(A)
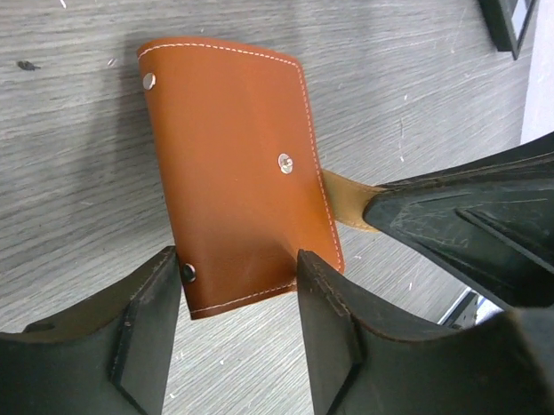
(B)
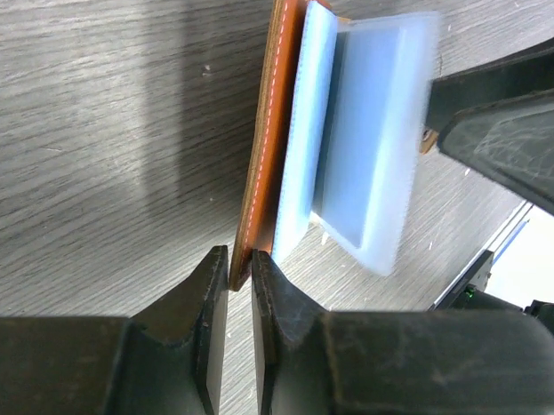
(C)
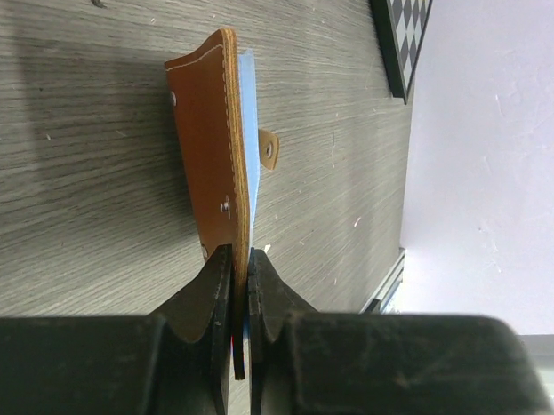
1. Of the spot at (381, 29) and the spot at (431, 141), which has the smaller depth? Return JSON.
{"answer": "spot at (381, 29)"}
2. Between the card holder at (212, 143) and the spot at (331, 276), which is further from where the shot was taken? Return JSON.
{"answer": "spot at (331, 276)"}
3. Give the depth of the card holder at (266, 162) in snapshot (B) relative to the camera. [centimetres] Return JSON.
{"answer_cm": 12.2}
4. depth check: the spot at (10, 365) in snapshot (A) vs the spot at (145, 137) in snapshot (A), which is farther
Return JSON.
{"answer": "spot at (145, 137) in snapshot (A)"}
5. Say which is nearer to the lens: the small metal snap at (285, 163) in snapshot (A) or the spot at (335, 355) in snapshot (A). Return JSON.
{"answer": "spot at (335, 355) in snapshot (A)"}
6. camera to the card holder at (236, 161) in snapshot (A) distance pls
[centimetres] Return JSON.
{"answer_cm": 14.7}
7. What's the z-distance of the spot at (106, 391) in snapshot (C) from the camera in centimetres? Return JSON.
{"answer_cm": 3.0}
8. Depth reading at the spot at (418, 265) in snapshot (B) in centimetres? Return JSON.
{"answer_cm": 37.2}
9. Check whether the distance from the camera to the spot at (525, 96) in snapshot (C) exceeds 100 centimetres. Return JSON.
{"answer": false}
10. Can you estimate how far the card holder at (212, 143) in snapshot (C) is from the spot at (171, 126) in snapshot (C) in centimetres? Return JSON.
{"answer_cm": 7.9}
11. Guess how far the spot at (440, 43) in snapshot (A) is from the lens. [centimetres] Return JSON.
{"answer_cm": 35.4}
